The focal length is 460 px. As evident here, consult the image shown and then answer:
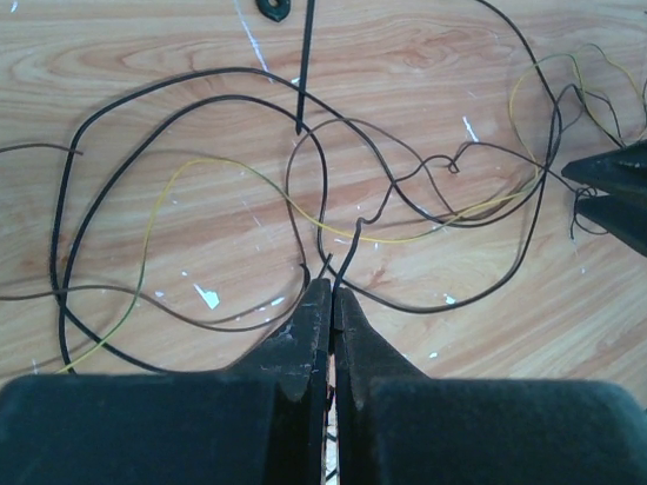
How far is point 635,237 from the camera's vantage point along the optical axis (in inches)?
14.37

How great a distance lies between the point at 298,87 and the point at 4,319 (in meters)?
0.22

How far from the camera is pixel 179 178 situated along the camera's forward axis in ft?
0.90

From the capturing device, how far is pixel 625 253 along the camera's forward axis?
0.45 m

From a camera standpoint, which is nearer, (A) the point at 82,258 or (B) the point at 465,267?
(A) the point at 82,258

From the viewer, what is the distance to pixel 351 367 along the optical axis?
80 mm

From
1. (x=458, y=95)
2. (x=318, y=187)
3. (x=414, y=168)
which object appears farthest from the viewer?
(x=458, y=95)

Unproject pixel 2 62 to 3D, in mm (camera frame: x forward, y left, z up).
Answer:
(243, 170, 95)

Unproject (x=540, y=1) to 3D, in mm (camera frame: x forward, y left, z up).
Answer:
(449, -218, 241)

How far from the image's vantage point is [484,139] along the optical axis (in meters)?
0.39

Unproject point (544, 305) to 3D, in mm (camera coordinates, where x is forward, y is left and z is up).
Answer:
(389, -189, -54)

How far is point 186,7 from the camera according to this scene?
0.29m

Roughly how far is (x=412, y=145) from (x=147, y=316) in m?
0.22

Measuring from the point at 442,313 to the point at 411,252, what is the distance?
0.05 m

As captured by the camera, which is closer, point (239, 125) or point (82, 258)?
point (82, 258)

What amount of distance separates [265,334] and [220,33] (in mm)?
196

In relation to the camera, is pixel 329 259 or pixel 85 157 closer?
pixel 85 157

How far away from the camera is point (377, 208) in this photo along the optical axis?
1.084ft

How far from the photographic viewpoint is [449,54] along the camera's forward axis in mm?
384

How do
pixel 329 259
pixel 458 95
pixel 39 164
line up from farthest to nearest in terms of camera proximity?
pixel 458 95
pixel 329 259
pixel 39 164

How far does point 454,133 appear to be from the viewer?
37.3 centimetres

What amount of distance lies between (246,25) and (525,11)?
29.1 cm

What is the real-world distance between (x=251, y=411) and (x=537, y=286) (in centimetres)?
40.2
